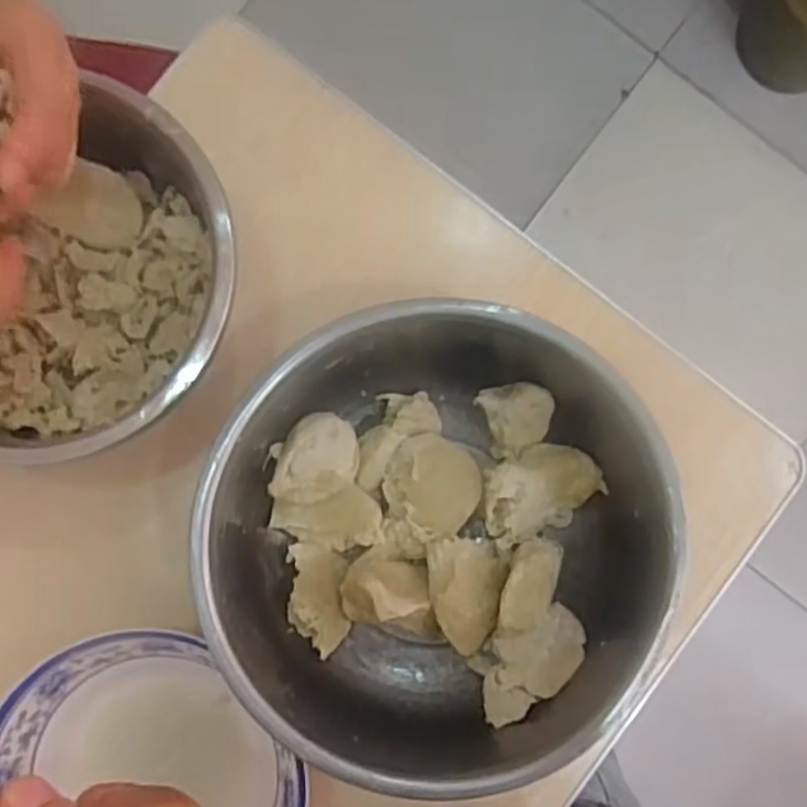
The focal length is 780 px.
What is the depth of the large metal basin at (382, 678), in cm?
49.6
